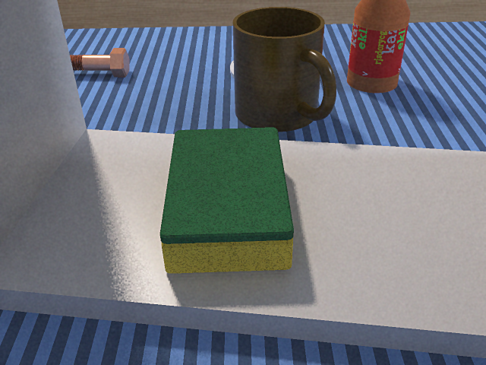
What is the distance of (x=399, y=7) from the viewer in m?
0.44

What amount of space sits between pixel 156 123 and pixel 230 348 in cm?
23.5

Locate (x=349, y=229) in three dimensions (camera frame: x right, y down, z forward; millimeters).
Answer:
(63, 27, 300)

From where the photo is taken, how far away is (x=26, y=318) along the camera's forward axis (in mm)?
272

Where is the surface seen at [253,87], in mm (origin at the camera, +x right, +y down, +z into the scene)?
(8, -75, 406)

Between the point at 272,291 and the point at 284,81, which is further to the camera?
the point at 284,81

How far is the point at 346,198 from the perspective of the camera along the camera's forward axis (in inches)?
12.74

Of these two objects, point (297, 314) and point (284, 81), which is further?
point (284, 81)

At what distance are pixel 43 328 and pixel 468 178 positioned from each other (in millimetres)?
276

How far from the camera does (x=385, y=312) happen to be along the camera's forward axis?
0.25 meters

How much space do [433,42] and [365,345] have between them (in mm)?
425

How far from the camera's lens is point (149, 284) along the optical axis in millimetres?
268

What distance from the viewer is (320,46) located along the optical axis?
398 mm

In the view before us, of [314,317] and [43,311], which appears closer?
[314,317]

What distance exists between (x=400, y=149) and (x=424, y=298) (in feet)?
0.46

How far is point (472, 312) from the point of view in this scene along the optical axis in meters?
0.25

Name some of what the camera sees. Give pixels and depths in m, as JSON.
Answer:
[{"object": "bolt", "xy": [103, 62], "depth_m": 0.503}]

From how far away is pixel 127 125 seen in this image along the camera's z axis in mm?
434
